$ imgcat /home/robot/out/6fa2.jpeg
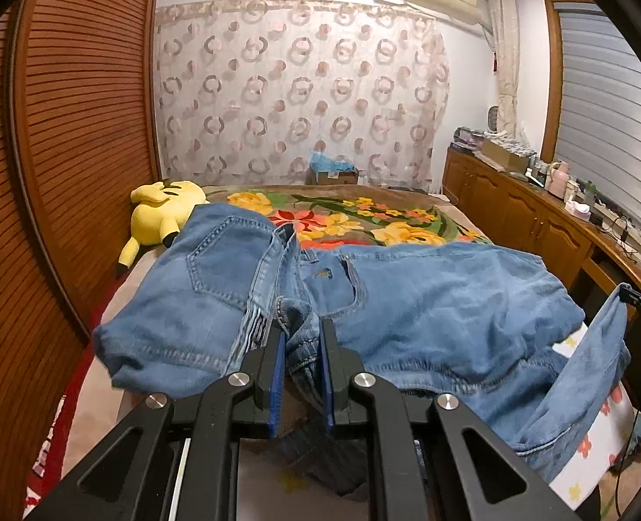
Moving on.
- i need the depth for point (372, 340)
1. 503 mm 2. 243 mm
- 2
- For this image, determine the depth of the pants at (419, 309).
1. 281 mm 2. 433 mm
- 1
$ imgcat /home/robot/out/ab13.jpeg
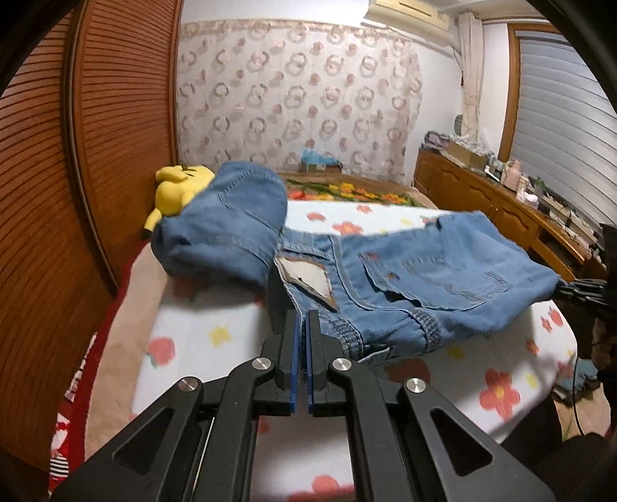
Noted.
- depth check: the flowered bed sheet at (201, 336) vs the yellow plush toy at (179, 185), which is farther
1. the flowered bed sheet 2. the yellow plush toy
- 2
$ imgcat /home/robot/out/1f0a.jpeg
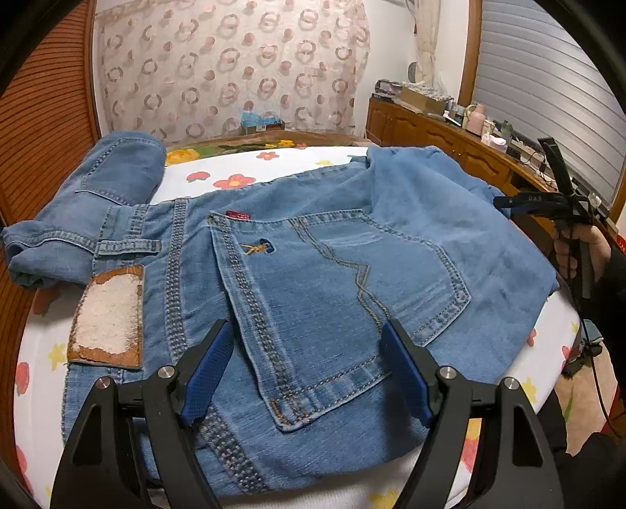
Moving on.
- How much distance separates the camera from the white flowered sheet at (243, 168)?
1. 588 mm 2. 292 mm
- 2
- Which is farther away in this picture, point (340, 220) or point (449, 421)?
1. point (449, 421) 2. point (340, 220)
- 2
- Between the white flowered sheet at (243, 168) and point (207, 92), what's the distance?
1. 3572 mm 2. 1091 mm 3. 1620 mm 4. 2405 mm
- 3
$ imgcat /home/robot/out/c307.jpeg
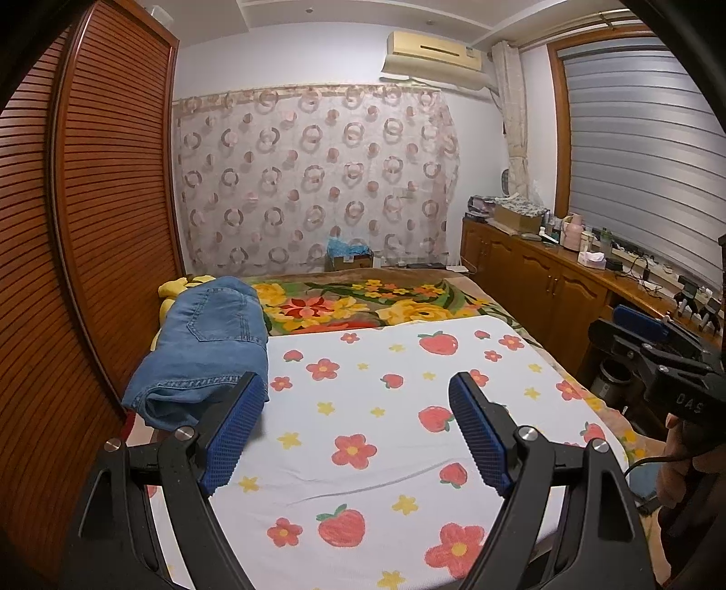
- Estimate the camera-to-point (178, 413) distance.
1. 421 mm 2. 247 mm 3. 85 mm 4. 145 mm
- 2
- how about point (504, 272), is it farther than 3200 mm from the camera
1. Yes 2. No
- 2
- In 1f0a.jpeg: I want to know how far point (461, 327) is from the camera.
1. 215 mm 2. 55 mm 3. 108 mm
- 3
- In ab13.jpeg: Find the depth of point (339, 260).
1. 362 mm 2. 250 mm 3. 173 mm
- 2
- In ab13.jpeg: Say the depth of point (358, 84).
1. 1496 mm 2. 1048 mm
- 1
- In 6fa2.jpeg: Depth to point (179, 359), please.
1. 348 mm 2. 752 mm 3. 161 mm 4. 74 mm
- 3
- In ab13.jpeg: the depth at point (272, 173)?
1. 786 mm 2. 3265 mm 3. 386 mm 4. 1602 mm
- 3
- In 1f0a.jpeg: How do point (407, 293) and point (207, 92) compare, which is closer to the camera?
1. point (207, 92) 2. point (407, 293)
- 2
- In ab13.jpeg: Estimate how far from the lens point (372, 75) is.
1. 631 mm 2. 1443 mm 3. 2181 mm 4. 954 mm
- 2
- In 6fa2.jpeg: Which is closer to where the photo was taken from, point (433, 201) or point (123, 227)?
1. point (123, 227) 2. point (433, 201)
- 1
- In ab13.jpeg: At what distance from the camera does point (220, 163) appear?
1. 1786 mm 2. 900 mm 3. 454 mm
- 1
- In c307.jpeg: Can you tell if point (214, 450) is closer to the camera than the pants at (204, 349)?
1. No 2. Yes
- 2
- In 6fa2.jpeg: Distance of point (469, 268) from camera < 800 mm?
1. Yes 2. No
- 1
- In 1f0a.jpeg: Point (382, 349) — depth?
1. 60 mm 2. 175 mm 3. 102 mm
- 3
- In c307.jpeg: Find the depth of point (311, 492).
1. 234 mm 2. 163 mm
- 1
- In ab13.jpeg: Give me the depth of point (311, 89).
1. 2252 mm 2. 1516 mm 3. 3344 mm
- 2
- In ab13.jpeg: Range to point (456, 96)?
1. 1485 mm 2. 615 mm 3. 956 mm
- 1
